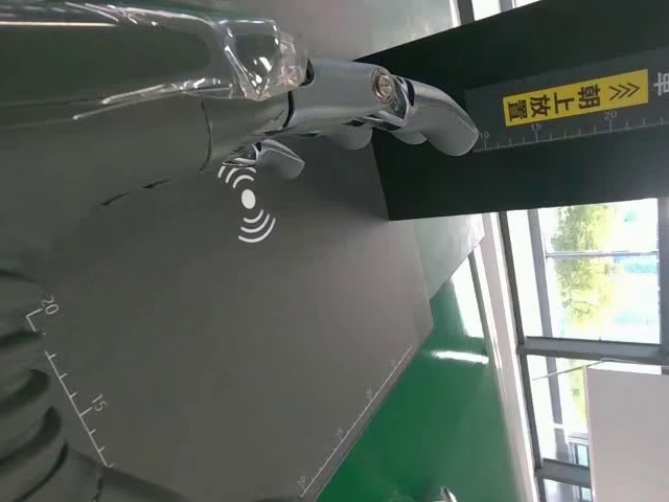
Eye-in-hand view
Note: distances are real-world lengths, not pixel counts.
How far does the spot at pixel (452, 86) sit from the spot at pixel (481, 55)?
0.031 m
Which one is farther, camera-wise: the spot at pixel (645, 360) or the spot at pixel (609, 88)?
the spot at pixel (645, 360)
Which one is closer up, the spot at pixel (616, 363) or the spot at pixel (452, 86)?
the spot at pixel (452, 86)
Does the spot at pixel (558, 165) fall at a range of less than 0.1 m from the camera? True or false?
false
Measure the spot at pixel (616, 363) to the spot at pixel (538, 199), straight line.
3.393 m
distance camera the spot at pixel (481, 55)
0.330 m
So how far away from us is the spot at pixel (538, 199) in this picture?
0.346 m
